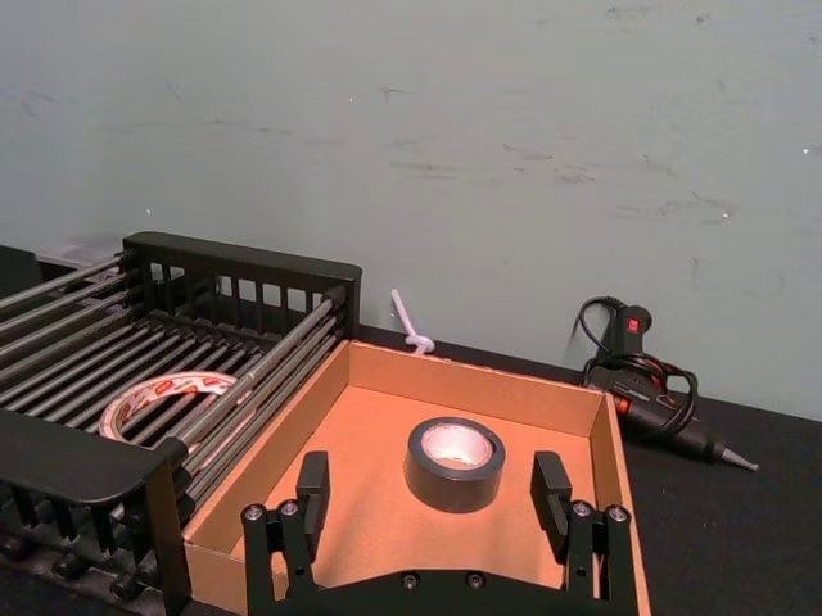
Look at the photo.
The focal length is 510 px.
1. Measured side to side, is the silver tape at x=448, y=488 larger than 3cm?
yes
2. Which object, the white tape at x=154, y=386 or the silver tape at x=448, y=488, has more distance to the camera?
white tape
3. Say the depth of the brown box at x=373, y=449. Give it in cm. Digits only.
33.8
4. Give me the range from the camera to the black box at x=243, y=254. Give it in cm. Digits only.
41.3
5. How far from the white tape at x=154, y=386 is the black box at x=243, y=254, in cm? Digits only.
12.6
